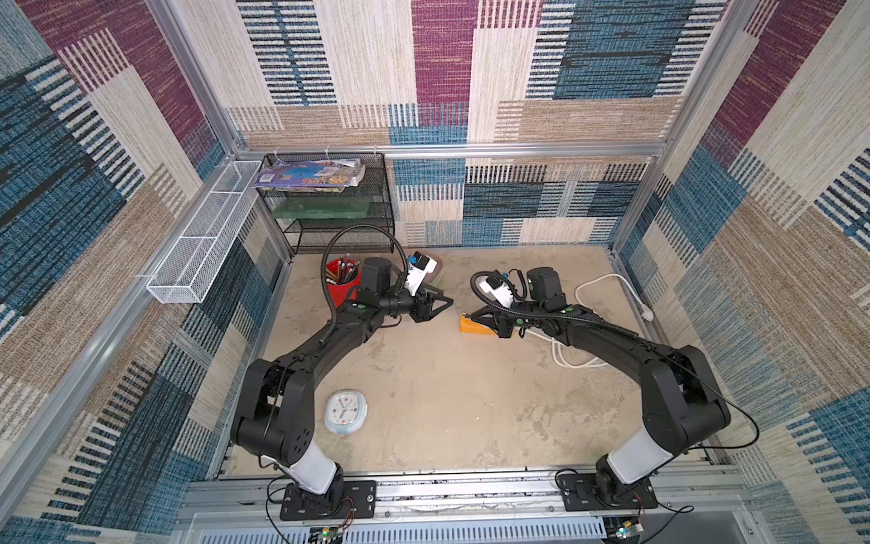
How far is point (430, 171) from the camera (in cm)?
104.0
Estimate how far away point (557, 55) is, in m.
0.79
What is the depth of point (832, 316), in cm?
58.2
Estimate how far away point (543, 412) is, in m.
0.87
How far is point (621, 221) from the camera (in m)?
1.19
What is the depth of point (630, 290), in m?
1.13
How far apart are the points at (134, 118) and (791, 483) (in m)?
1.44
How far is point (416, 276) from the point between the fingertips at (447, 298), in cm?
11.7
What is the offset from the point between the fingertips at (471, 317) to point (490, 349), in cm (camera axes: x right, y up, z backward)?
6.4, -10.6, -12.9
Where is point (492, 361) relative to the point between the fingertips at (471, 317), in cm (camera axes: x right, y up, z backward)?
6.9, -13.4, -10.9
